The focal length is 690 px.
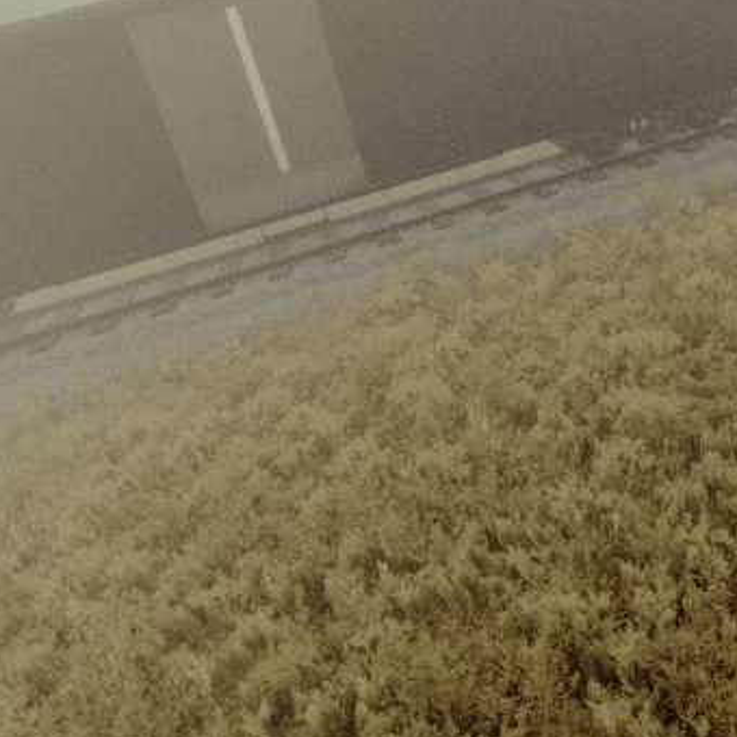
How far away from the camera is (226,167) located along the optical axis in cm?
1448

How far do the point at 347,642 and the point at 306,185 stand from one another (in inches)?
356

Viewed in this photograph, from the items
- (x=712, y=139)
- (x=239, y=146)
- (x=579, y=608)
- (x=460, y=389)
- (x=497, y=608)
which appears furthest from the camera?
(x=239, y=146)

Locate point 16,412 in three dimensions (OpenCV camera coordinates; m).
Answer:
(-5.08, 0.54, 11.31)

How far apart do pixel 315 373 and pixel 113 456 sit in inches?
105

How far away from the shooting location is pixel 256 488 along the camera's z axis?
7899mm

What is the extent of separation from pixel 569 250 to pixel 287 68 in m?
7.16

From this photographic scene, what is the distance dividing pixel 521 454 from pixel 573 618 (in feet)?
6.33

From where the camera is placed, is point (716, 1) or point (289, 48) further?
point (289, 48)

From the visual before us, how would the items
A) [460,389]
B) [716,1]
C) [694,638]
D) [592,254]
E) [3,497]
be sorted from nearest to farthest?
[694,638] < [460,389] < [3,497] < [592,254] < [716,1]

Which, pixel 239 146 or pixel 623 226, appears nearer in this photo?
pixel 623 226

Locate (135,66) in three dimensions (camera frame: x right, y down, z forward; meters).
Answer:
(-3.45, -4.56, 10.42)

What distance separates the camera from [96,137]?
10.8 meters

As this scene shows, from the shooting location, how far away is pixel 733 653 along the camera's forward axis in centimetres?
445

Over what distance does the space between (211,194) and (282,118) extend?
217 cm

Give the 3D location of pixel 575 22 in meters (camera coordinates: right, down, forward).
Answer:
(3.49, -5.86, 10.69)

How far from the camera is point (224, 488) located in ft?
25.5

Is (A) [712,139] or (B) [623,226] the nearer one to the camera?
(B) [623,226]

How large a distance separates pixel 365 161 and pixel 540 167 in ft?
15.8

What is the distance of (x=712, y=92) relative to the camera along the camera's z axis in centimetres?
1203

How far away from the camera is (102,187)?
11177 millimetres

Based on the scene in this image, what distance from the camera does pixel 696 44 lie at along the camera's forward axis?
1104cm

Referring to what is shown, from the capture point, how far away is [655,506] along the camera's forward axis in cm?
586
